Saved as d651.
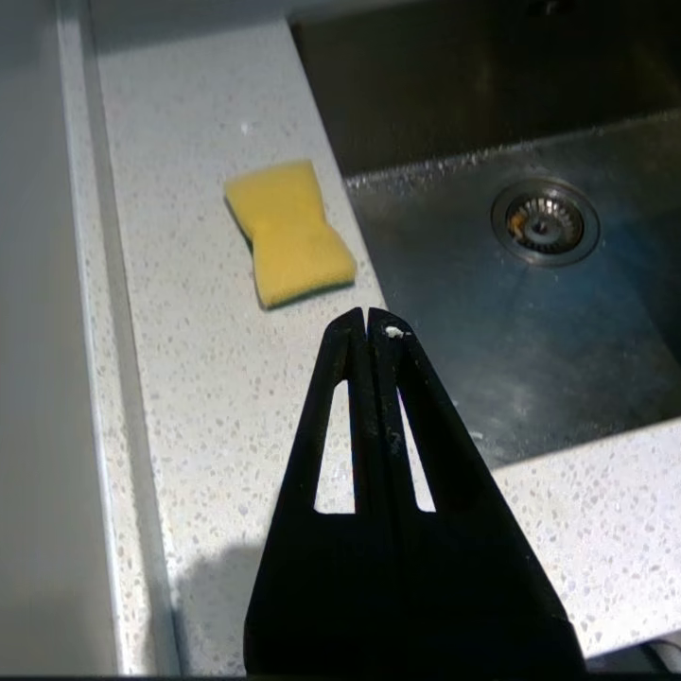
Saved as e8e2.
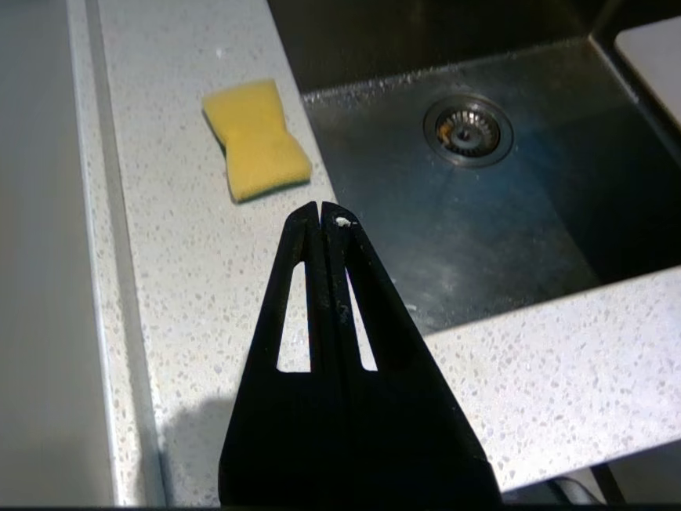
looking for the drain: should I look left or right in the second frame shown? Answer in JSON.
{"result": "right"}
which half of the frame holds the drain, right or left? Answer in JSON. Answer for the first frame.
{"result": "right"}
